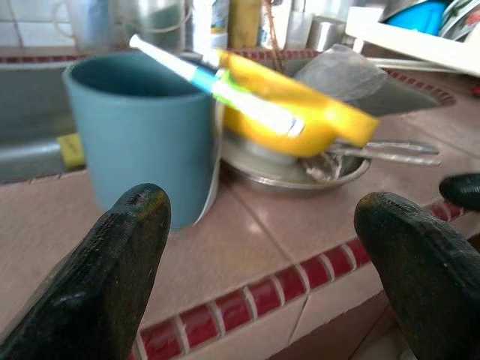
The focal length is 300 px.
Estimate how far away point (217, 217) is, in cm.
20.9
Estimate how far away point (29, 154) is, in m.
0.485
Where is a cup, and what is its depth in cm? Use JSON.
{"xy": [143, 135], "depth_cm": 13.2}
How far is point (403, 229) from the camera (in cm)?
7.5
